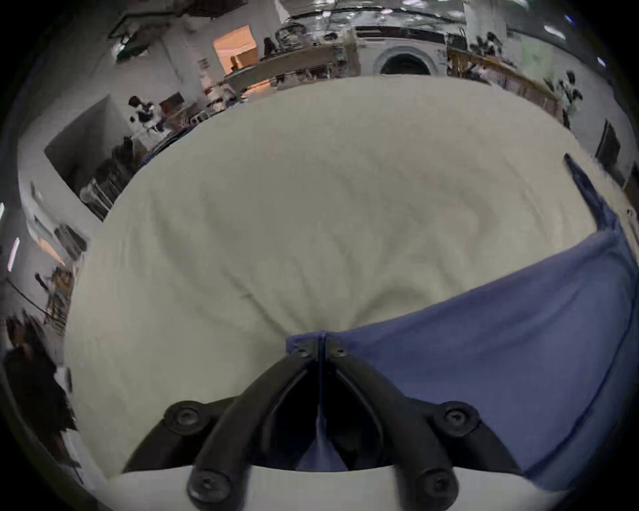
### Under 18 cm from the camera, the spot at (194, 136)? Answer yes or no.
No.

